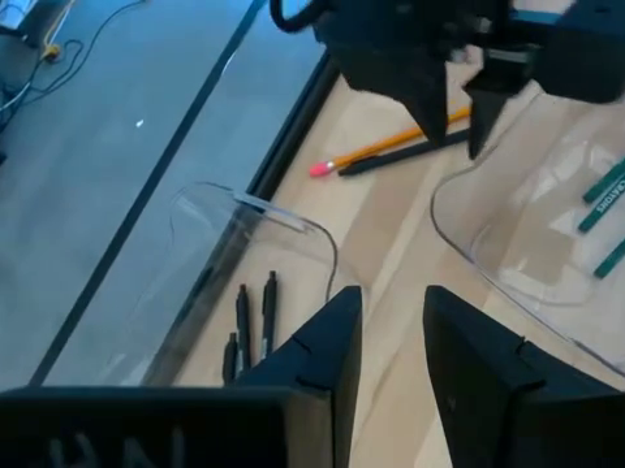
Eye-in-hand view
How far is the loose pencil seen at (391,143) from where the picture was taken, in m? Return JSON.
Answer:
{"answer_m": 0.419}
Relative to the camera, is point (99,193) farther off than point (539,351)? Return JSON.
Answer:
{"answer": true}
Estimate the camera's range to point (5,176). (Unit: m) Return JSON.
Answer:
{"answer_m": 2.318}
